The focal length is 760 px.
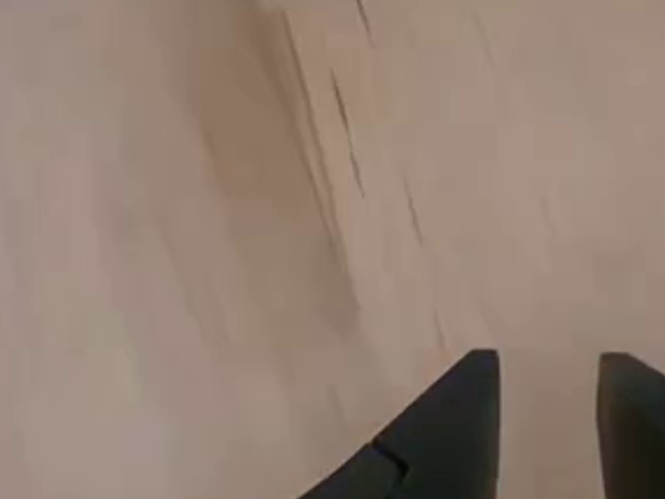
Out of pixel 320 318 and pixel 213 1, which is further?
pixel 213 1

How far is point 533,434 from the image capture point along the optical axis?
13.5cm

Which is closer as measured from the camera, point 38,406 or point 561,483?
point 561,483

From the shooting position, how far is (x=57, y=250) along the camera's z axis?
17.2 centimetres

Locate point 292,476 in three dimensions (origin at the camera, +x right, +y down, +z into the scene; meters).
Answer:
(-0.007, 0.043, 0.147)

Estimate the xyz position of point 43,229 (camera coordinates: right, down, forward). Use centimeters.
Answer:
(-5.9, -0.4, 17.4)

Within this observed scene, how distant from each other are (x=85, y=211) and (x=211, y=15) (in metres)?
0.05

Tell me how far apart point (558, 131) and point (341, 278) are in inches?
2.04

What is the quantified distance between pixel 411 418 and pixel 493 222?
2.85 inches

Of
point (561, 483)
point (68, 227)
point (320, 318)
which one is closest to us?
point (561, 483)

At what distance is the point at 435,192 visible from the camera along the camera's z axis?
0.491 feet

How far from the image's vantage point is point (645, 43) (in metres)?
0.14

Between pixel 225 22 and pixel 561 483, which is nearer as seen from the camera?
pixel 561 483

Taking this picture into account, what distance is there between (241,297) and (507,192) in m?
0.06

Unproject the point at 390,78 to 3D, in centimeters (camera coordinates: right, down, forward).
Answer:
(1.2, -3.6, 15.7)

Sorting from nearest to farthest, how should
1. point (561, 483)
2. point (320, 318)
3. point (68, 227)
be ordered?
point (561, 483)
point (320, 318)
point (68, 227)

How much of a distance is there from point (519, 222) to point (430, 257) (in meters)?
0.02

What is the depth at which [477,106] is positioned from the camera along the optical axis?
150 mm

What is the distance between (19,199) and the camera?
0.581ft

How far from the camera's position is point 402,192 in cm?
15.2

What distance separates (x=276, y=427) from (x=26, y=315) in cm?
5.9

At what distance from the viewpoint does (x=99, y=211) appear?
0.17 m

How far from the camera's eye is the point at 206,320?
15.9 cm
